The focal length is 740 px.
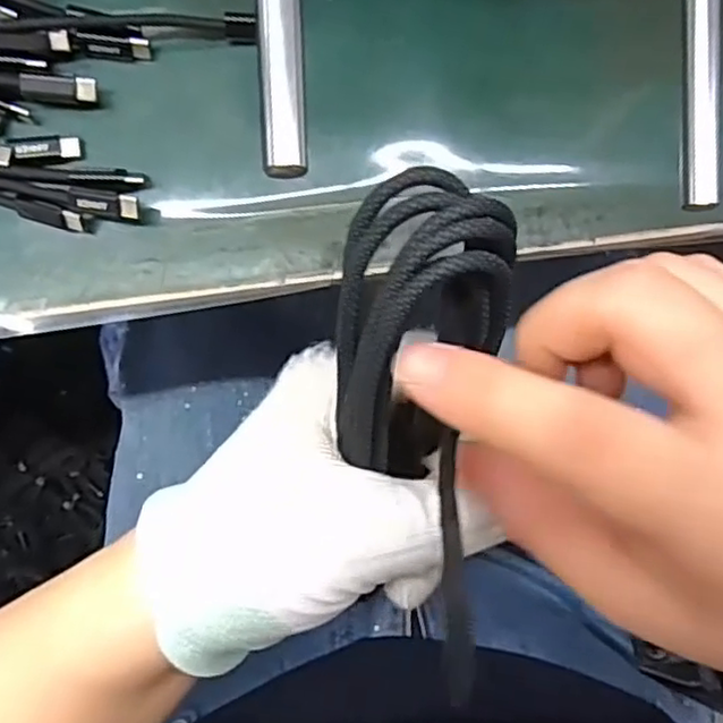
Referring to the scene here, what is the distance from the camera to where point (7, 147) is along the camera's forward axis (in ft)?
0.941

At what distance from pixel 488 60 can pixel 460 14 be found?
0.022 m

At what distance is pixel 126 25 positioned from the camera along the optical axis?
284 millimetres

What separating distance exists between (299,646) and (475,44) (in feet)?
0.947

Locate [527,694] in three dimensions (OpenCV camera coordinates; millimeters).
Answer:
(78, 154, 337)

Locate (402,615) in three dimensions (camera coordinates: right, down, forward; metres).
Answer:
(0.022, 0.124, 0.359)

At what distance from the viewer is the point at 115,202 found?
0.909 feet

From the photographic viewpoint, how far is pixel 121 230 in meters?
0.295

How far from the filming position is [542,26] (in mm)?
290

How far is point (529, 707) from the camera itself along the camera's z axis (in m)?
0.334

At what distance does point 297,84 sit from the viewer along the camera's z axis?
0.126 m

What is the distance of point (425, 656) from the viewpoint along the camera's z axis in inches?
13.82

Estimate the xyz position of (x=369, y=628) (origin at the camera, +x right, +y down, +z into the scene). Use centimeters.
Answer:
(0.6, 12.9, 35.9)

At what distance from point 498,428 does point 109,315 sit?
0.206m

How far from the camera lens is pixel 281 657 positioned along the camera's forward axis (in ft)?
1.204
